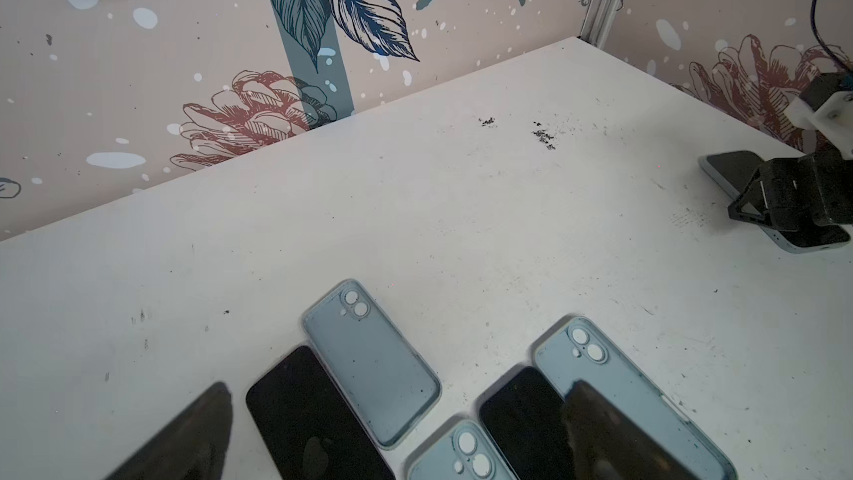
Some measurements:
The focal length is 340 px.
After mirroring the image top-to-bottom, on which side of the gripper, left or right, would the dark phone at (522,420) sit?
right
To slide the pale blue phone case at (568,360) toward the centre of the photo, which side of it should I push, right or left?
right
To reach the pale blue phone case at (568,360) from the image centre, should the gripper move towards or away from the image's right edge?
towards
